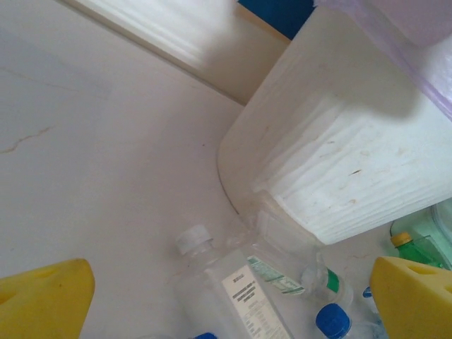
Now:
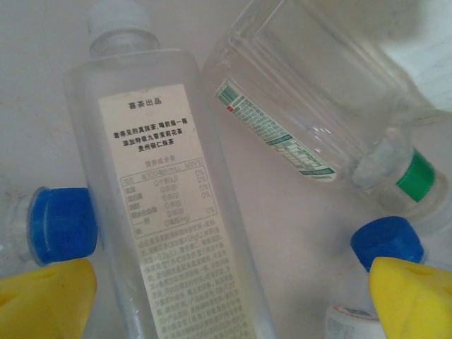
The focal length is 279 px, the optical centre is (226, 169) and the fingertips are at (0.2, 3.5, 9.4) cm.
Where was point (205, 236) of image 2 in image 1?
[280, 335]
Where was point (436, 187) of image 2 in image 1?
[340, 283]
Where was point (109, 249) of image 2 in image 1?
out of view
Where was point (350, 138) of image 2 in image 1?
[305, 269]
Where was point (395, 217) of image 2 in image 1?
[331, 303]
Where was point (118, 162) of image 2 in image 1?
[239, 310]
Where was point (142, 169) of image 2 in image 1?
[248, 310]
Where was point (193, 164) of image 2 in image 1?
[264, 301]
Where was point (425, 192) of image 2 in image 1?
[338, 287]
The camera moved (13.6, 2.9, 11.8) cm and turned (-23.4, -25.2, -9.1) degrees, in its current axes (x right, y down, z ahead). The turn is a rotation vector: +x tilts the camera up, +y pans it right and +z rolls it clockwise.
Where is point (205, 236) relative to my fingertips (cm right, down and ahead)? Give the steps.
Same point in image 1: (280, 335)
Lens distortion: small
Corrected for the turn = (280, 335) rotated by (23.4, 25.2, 9.1) degrees = (388, 235)
Disparity in x = 388 − 205 = 183 px
Pixels from centre = 388 − 226 = 162 px
Depth = (focal length × move right − pixels from centre × move ahead) ÷ disparity = (279 × 13.6 − 162 × 11.8) ÷ 183 = (3794.4 − 1911.6) ÷ 183 = 1882.8 ÷ 183 = 10.3 cm
Right of the camera = (x − centre x) × depth ÷ focal length = (205 − 226) × 10.3 ÷ 279 = -0.8 cm
Down from the camera = (y − centre y) × depth ÷ focal length = (236 − 169) × 10.3 ÷ 279 = 2.5 cm
From the fingertips = (right, down, depth) − fingertips = (-0.8, 2.5, 10.3) − (0.2, 3.5, 9.4) = (-1.0, -1.0, 0.9) cm
Between the fingers? maybe
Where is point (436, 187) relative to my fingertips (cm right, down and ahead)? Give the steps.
Same point in image 1: (340, 283)
Lens distortion: small
Corrected for the turn = (340, 283) rotated by (23.4, 25.2, 9.1) degrees = (486, 208)
Disparity in x = 486 − 436 = 50 px
Pixels from centre = 486 − 226 = 260 px
Depth = (focal length × move right − pixels from centre × move ahead) ÷ disparity = (279 × 13.6 − 260 × 11.8) ÷ 50 = (3794.4 − 3068) ÷ 50 = 726.4 ÷ 50 = 14.5 cm
Right of the camera ≈ 11.1 cm
Down from the camera ≈ 1.0 cm
From the fingertips = (right, down, depth) − fingertips = (11.1, 1.0, 14.5) − (0.2, 3.5, 9.4) = (10.9, -2.5, 5.1) cm
Between the fingers? no
